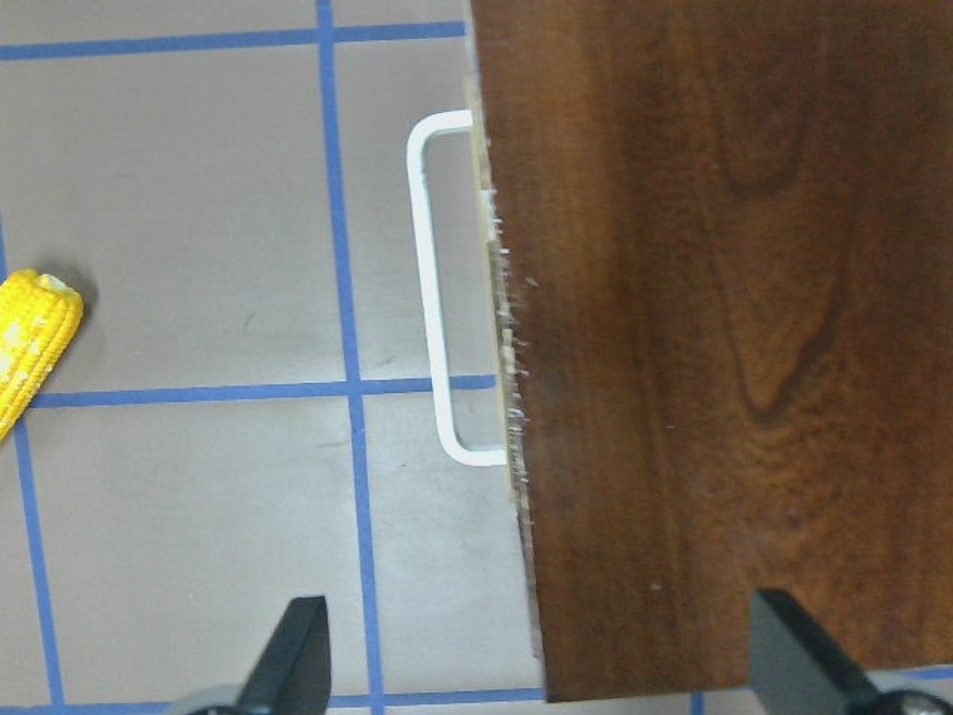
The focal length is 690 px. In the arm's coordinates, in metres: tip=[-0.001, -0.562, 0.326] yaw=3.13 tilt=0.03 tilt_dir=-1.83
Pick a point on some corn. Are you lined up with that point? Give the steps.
Corn: pixel (40, 312)
Going straight down, the gripper lands at: (511, 476)
Error right in the picture: about -0.297 m
Error up in the picture: about 0.071 m
Picture right, in the arm's axes = (cos(yaw), sin(yaw)) = (cos(3.13), sin(3.13)) = (-1.000, 0.012)
Picture up, in the arm's axes = (-sin(yaw), cos(yaw)) = (-0.012, -1.000)
Move = error right * picture right + error up * picture up = -0.297 * (-1.000, 0.012) + 0.071 * (-0.012, -1.000) = (0.296, -0.075) m
Goal = tip + move = (-0.001, -0.562) + (0.296, -0.075) = (0.295, -0.637) m
Distance to move = sqrt(0.296^2 + (-0.075)^2) = 0.305 m
Lined up (within 0.02 m)? 0.305 >= 0.02, so no
